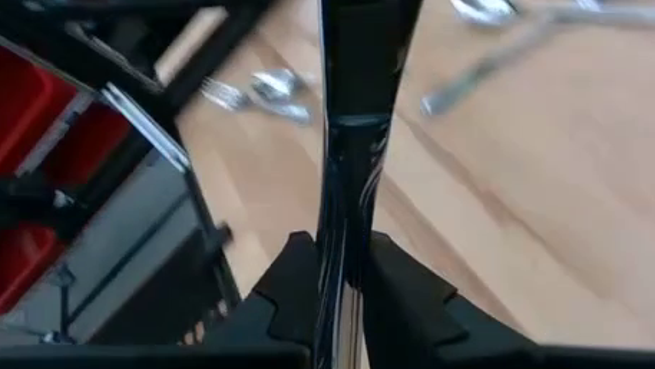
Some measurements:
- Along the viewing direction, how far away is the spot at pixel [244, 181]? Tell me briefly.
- About 52.4 cm from the camera.
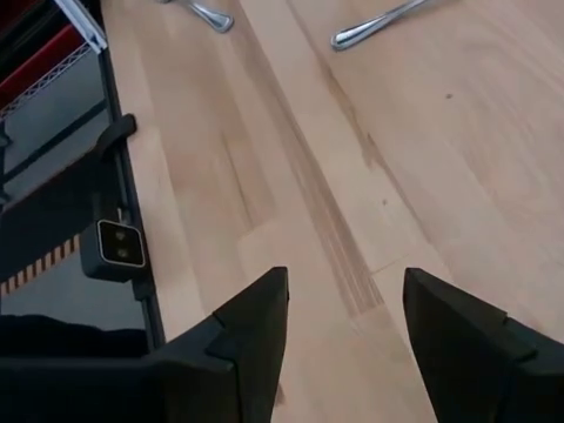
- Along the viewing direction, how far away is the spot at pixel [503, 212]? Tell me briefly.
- About 23.3 cm from the camera.
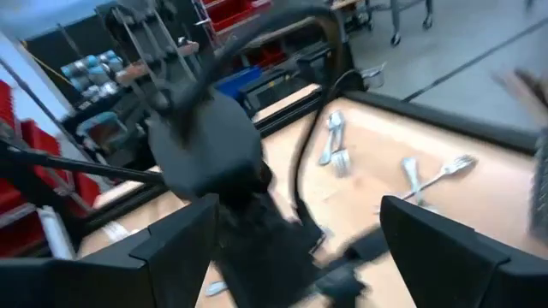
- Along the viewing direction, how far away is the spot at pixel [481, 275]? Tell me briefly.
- About 6.1 cm from the camera.
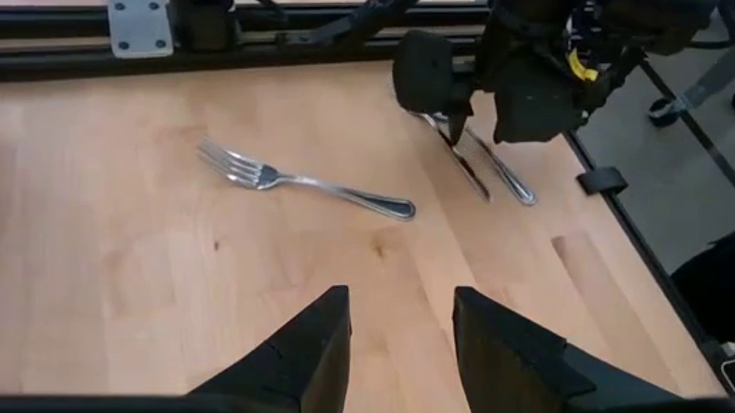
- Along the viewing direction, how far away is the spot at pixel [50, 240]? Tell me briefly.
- About 31.8 cm from the camera.
